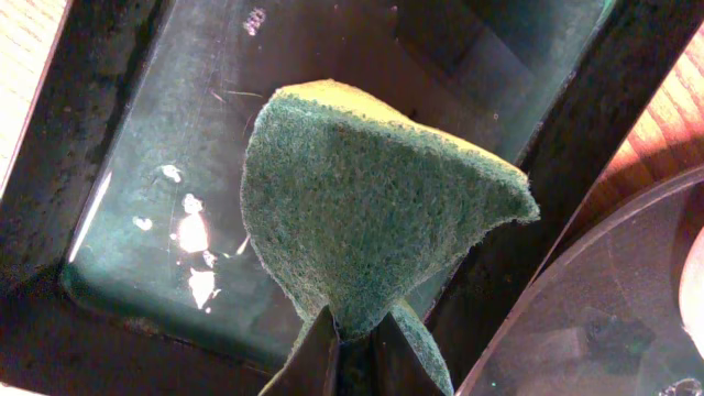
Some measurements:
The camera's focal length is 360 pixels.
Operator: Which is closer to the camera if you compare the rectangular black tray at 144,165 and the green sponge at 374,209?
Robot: The green sponge.
